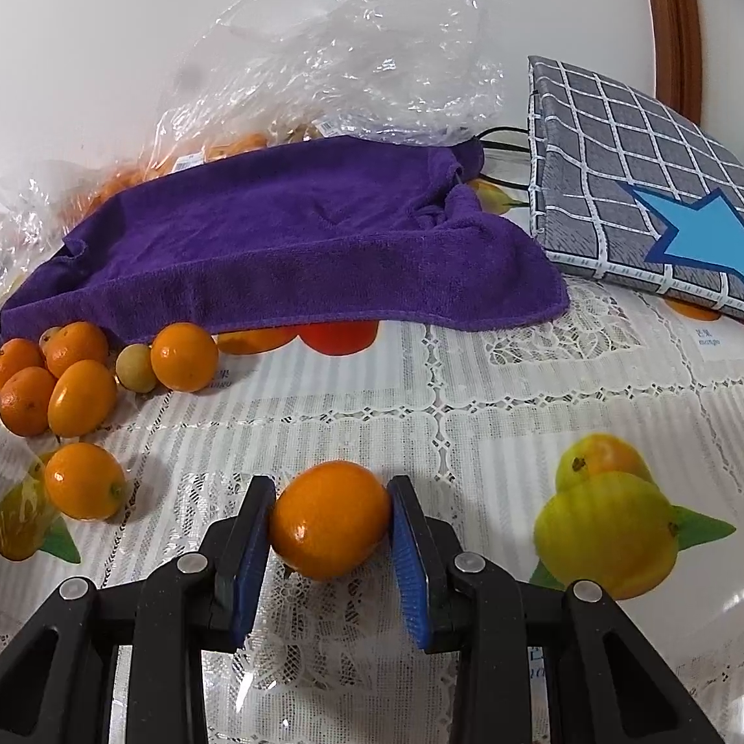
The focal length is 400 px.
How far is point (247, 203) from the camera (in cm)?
31.0
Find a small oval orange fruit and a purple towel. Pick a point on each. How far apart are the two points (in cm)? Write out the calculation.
Small oval orange fruit: at (331, 516), depth: about 9.6 cm
Purple towel: at (356, 200), depth: about 26.9 cm
Gap in the image plane: about 16.9 cm
Depth gap = 26.9 - 9.6 = 17.3 cm
Total distance = sqrt(gap in the image plane^2 + depth gap^2) = sqrt(16.9^2 + 17.3^2) = 24.2 cm
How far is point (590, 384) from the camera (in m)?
0.137
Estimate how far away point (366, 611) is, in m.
0.102
